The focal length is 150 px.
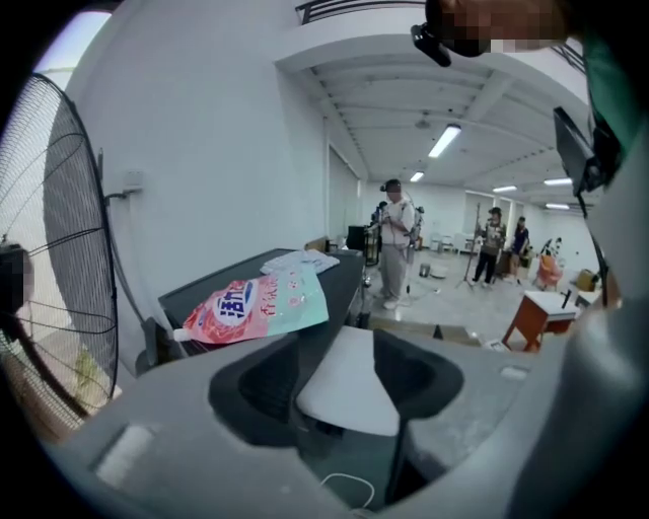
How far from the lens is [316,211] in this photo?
1.85m

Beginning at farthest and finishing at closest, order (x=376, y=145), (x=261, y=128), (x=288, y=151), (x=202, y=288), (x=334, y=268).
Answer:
(x=376, y=145) → (x=288, y=151) → (x=261, y=128) → (x=334, y=268) → (x=202, y=288)

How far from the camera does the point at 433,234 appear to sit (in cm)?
493.5

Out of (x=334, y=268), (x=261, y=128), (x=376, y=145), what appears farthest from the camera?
(x=376, y=145)

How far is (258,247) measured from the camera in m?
1.02

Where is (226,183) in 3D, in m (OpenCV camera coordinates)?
(-0.583, -0.400, 0.711)

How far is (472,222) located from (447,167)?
2.65 meters

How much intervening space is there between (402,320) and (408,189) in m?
4.76

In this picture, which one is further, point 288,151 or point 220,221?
point 288,151

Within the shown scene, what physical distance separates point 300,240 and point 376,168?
4201 millimetres

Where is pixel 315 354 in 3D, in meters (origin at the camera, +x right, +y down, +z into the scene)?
(-0.022, 0.147, 0.203)

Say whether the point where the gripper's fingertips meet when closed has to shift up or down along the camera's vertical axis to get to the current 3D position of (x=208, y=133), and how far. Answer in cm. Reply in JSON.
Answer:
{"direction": "up", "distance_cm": 67.6}

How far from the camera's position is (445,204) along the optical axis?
455.7 cm

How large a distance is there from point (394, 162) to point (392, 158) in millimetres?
298

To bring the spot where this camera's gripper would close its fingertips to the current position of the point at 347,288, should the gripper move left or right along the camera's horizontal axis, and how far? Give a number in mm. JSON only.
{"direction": "right", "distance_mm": 36}

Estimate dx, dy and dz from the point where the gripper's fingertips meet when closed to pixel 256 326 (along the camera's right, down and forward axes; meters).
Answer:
(-0.123, 0.057, 0.099)

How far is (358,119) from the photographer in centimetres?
191.5

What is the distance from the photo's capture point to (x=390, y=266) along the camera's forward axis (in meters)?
2.08

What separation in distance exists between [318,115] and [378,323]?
2.70 meters

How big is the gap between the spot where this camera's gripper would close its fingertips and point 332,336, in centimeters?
15.3

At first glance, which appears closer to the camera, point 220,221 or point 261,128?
point 220,221

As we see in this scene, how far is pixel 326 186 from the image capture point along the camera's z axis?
77.51 inches

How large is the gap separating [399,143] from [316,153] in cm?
214.1

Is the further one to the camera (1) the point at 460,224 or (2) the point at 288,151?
(1) the point at 460,224

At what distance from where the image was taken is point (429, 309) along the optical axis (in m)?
2.04

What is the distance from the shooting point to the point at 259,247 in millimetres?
1026

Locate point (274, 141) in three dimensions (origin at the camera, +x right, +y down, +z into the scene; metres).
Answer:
(-0.435, -0.877, 0.972)
